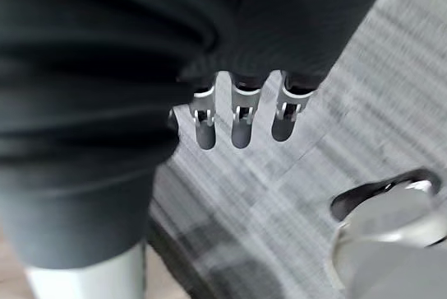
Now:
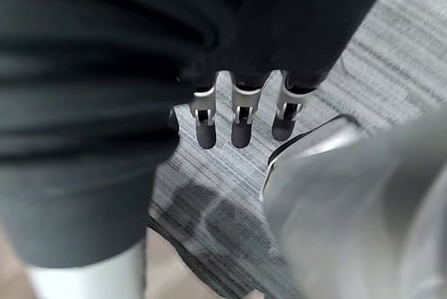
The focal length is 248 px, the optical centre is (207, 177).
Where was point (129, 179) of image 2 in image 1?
on the gripper
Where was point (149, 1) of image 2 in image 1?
on the gripper
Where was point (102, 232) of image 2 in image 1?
on the gripper
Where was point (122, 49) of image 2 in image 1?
on the gripper
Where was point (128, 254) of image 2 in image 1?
on the gripper
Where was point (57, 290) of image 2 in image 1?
on the gripper
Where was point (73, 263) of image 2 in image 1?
on the gripper
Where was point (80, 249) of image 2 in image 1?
on the gripper
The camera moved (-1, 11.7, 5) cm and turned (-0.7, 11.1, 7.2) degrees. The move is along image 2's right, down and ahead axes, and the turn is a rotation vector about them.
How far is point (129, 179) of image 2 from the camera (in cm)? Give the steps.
In image 1: it moves with the camera, so can't triangulate
Estimated depth ≈ 5.8 cm
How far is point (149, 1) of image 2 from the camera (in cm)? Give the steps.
In image 1: it moves with the camera, so can't triangulate
Estimated depth ≈ 4.6 cm
